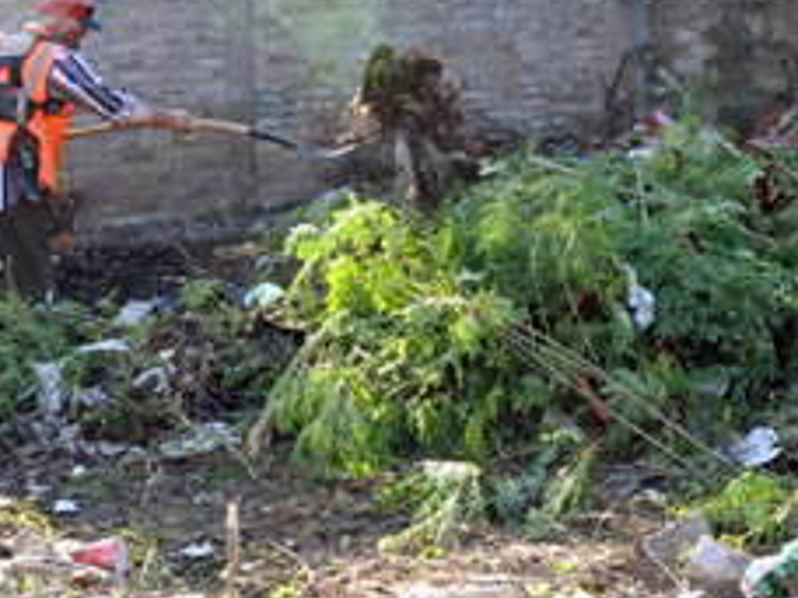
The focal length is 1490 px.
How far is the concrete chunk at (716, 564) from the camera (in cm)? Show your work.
Edge pixels: (686, 555), (744, 575)
Physical size ~ 17.4 cm
Size in pixels = sqrt((744 - 686)**2 + (575 - 555)**2) = 61 px
Depth = focal length * physical size / size in pixels = 1490 * 17.4 / 61 = 425.0 cm
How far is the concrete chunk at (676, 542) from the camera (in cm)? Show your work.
Edge pixels: (648, 558), (708, 521)
Physical size ~ 20.9 cm
Size in pixels = sqrt((708 - 648)**2 + (558 - 521)**2) = 70 px
Depth = focal length * physical size / size in pixels = 1490 * 20.9 / 70 = 444.9 cm
